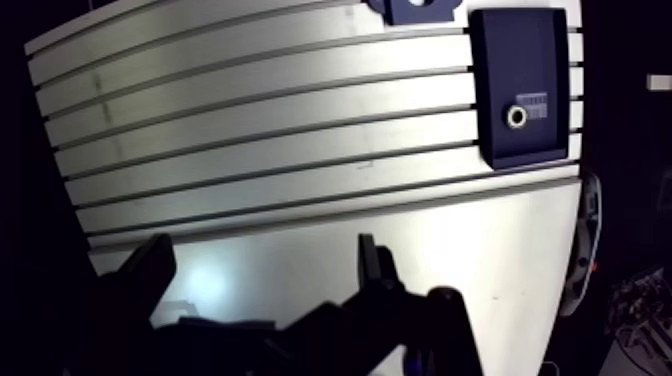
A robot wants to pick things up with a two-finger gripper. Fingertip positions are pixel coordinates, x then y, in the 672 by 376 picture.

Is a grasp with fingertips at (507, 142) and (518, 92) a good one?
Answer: Yes

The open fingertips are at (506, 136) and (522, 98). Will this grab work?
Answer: Yes

